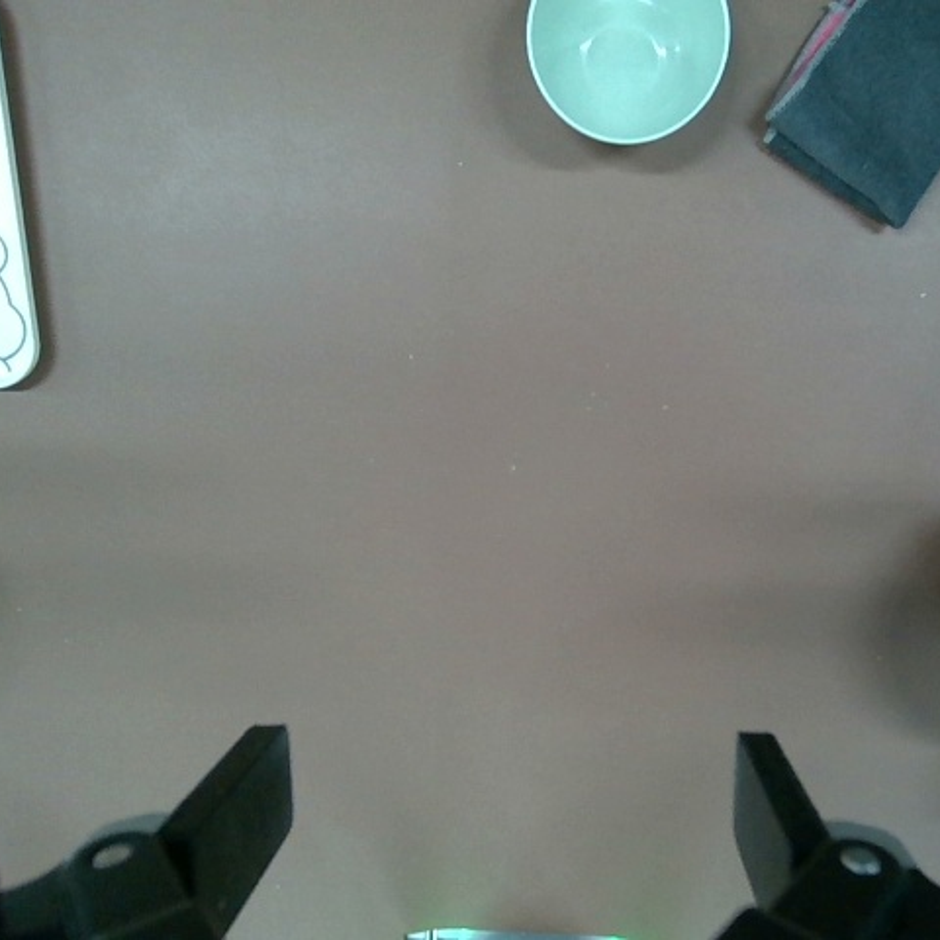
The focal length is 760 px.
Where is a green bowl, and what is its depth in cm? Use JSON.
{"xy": [627, 69], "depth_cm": 48.3}
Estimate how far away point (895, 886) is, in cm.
10.0
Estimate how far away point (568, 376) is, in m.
0.538
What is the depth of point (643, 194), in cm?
51.1
